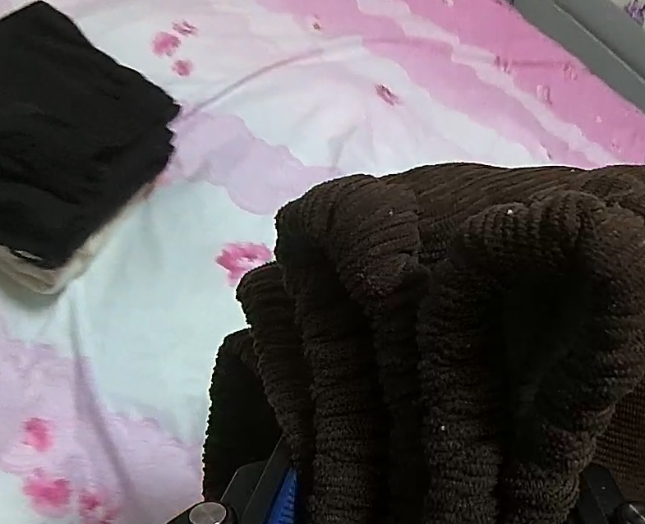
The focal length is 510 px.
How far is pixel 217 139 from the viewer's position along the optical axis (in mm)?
641

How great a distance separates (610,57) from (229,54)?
154.4cm

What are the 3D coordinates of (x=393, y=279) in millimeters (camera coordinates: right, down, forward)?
(13, 3, 90)

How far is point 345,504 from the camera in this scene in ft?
0.295

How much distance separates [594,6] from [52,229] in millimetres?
1992

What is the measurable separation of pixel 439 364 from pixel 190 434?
0.393 m

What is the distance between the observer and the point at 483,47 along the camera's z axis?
1.229m

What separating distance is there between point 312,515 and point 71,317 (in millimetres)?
432

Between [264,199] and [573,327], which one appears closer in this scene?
[573,327]

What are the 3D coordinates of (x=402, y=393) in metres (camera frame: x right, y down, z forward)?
(0.014, 0.024, 0.088)

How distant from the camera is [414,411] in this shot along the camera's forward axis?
87 millimetres

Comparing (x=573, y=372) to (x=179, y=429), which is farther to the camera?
(x=179, y=429)

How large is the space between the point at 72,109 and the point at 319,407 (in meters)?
0.449

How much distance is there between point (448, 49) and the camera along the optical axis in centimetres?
112.4

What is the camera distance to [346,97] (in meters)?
0.775

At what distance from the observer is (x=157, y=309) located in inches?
18.82

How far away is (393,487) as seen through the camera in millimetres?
89

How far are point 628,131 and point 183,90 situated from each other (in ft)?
4.320

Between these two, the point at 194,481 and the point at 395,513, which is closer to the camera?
the point at 395,513

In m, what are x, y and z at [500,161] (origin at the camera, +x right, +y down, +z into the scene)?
(0.325, -0.191, 0.889)

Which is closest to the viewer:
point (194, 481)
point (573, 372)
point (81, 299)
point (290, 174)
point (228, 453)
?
point (573, 372)

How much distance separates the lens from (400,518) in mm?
87

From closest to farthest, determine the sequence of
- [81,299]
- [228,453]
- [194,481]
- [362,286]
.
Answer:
1. [362,286]
2. [228,453]
3. [194,481]
4. [81,299]
